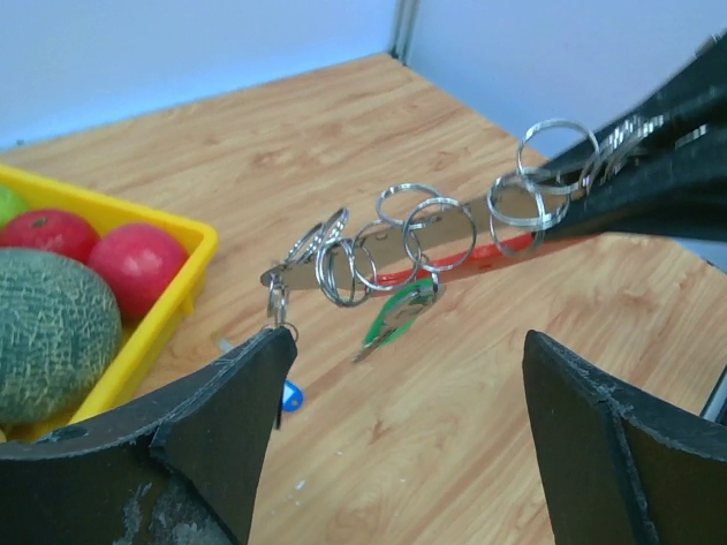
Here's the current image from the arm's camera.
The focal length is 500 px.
Would you need to subtract from the melon at [15, 323]'s x-coordinate to reach the centre's x?
A) yes B) no
Answer: B
In the camera's view, shifting the gripper which way, left or right, would narrow the sideways gap to the melon at [15, 323]?
A) left B) right
Answer: A
Is the yellow tray at [46, 192] closest to the right or left edge of the photo?
A) right B) left
Answer: B
